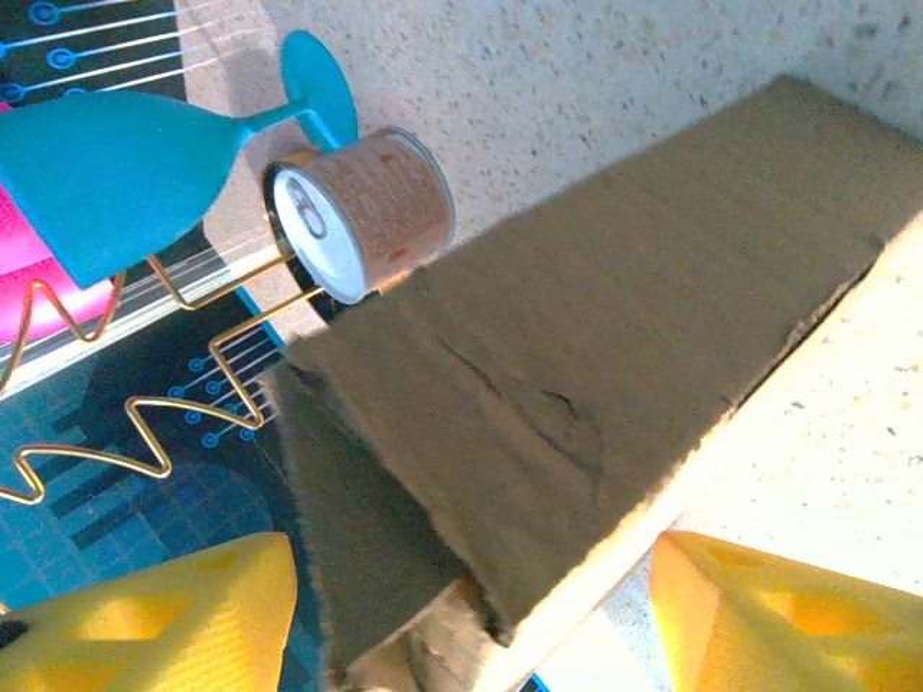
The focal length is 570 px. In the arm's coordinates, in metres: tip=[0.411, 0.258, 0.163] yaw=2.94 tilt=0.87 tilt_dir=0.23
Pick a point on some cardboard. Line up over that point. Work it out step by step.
Cardboard: at (540, 381)
Where the gripper would land: (843, 221)
Gap right in the picture ≈ -0.008 m
Gap up in the picture ≈ 0.022 m, ignoring height (the point only appears below the landing spot because of the viewpoint)
Picture right, in the arm's axes = (cos(yaw), sin(yaw)) = (cos(2.94), sin(2.94)) = (-0.980, 0.200)
Picture up, in the arm's axes = (-sin(yaw), cos(yaw)) = (-0.200, -0.980)
Move = gap right · picture right + gap up · picture up = -0.008 · (-0.980, 0.200) + 0.022 · (-0.200, -0.980) = (0.003, -0.023) m
New position = tip + move = (0.411, 0.258) + (0.003, -0.023) = (0.414, 0.235) m
Length of the move = √(0.003² + (-0.023)²) = 0.023 m
Lined up before moving (within 0.02 m)? 0.023 ≥ 0.02, so no
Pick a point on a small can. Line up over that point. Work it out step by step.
Small can: at (364, 212)
Where the gripper would land: (843, 221)
Gap right in the picture ≈ -0.176 m
Gap up in the picture ≈ -0.051 m
Picture right, in the arm's axes = (cos(yaw), sin(yaw)) = (cos(2.94), sin(2.94)) = (-0.980, 0.200)
Picture up, in the arm's axes = (-sin(yaw), cos(yaw)) = (-0.200, -0.980)
Move = gap right · picture right + gap up · picture up = -0.176 · (-0.980, 0.200) + (-0.051) · (-0.200, -0.980) = (0.183, 0.015) m
New position = tip + move = (0.411, 0.258) + (0.183, 0.015) = (0.594, 0.273) m
Length of the move = √(0.183² + 0.015²) = 0.184 m
Lined up before moving (within 0.02 m)? 0.184 ≥ 0.02, so no
